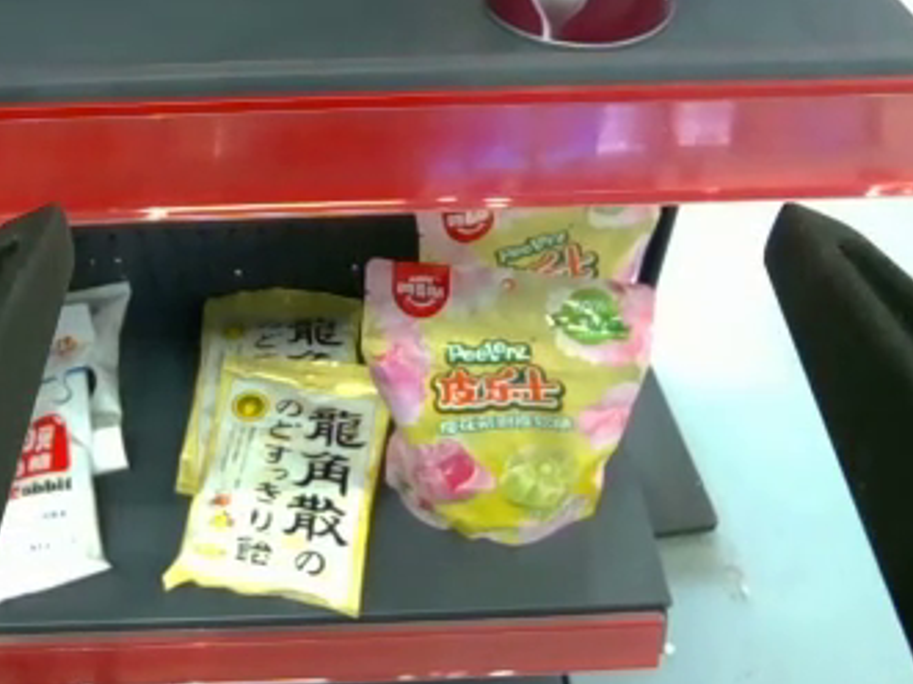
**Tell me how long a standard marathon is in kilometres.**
A standard marathon is about 42.2 kilometres long.

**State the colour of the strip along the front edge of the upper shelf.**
Red

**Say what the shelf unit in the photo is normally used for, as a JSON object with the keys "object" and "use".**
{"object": "shelf unit", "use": "storing and displaying items"}

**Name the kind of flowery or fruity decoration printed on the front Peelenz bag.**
Pink flowers and green lime

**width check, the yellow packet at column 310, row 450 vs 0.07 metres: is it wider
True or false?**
True.

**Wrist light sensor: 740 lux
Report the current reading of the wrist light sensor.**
The wrist light sensor reads 740 lux.

